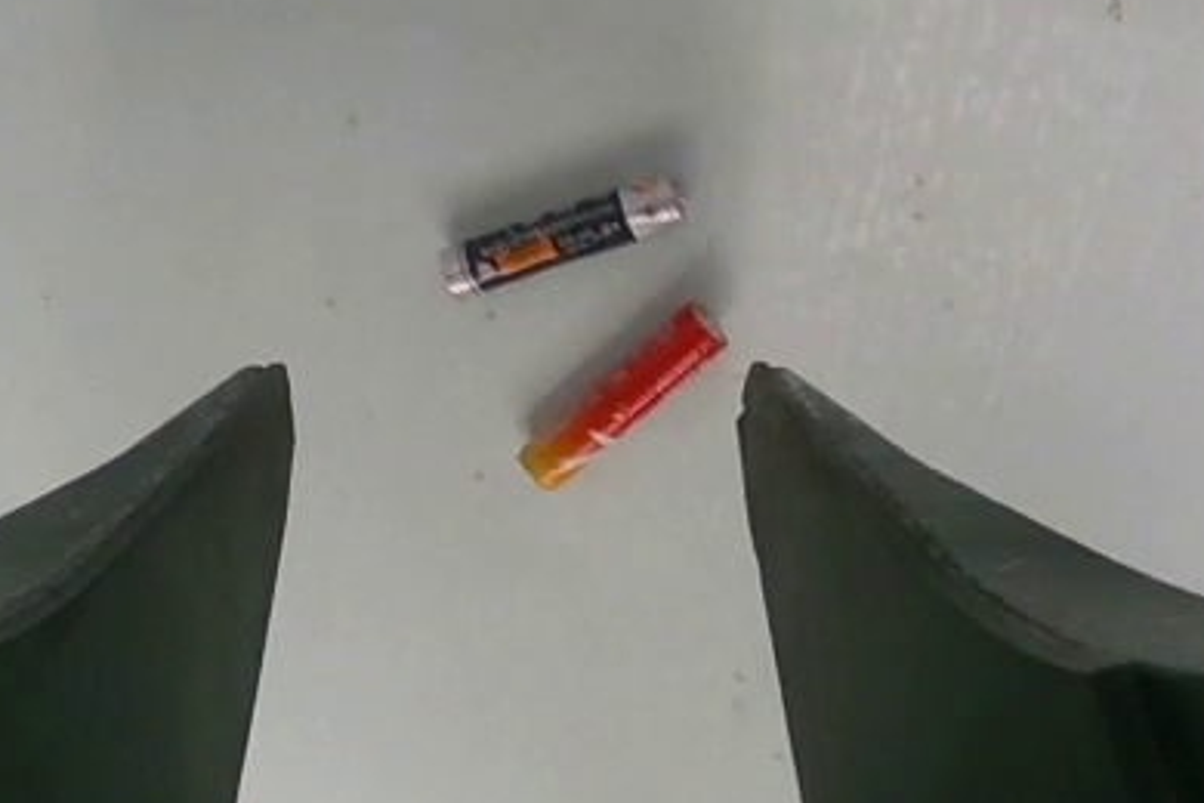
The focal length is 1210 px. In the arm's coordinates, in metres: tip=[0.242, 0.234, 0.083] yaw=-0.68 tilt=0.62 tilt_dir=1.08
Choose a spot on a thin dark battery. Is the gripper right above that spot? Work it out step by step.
Thin dark battery: at (643, 208)
Where the gripper would land: (564, 257)
Gap right in the image ≈ 0.014 m
Gap up in the image ≈ 0.009 m
Image right, in the arm's axes = (cos(yaw), sin(yaw)) = (cos(-0.68), sin(-0.68)) = (0.778, -0.629)
Image up, in the arm's axes = (-sin(yaw), cos(yaw)) = (0.629, 0.778)
Move = gap right * image right + gap up * image up = 0.014 * (0.778, -0.629) + 0.009 * (0.629, 0.778) = (0.017, -0.002) m
New position = tip + move = (0.242, 0.234) + (0.017, -0.002) = (0.259, 0.232) m
Distance to move = sqrt(0.017^2 + (-0.002)^2) = 0.017 m
Lined up (within 0.02 m)? 0.017 < 0.02, so yes
